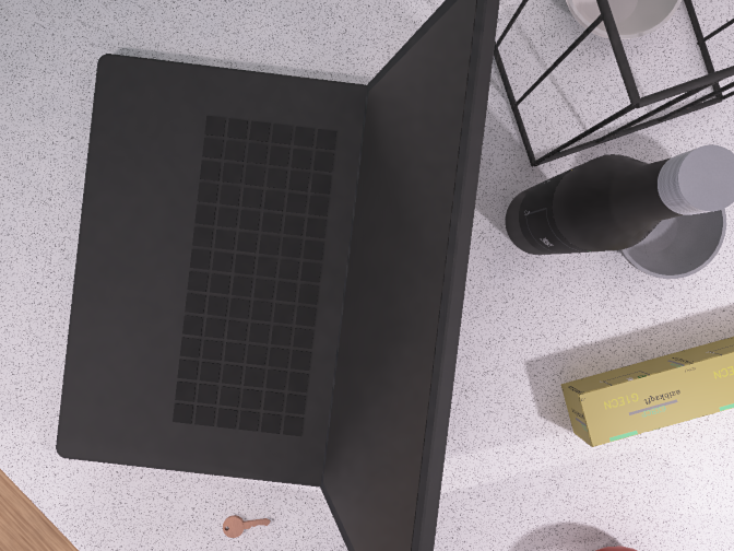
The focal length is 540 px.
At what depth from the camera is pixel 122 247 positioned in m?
0.458

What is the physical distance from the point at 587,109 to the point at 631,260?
0.139 m

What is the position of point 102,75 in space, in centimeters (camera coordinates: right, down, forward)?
(-22.5, -16.9, 45.5)

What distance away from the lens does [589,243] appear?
1.106ft

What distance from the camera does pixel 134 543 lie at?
474 mm

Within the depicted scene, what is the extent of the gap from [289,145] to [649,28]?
31.2 centimetres

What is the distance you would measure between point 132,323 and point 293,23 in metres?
0.294

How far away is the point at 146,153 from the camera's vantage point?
45.7cm

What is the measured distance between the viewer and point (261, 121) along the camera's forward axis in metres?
0.458

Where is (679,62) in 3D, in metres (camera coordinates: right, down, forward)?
(0.275, -0.186, 0.475)

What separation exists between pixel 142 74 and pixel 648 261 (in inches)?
18.17

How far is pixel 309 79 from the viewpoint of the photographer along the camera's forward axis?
45.8 cm

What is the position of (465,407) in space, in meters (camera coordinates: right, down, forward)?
(0.087, 0.117, 0.477)

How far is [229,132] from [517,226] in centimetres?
25.3

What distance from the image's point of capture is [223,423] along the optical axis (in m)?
0.461

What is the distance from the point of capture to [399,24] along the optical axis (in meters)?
0.470

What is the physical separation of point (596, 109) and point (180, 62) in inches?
14.28

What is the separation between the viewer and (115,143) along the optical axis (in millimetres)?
456
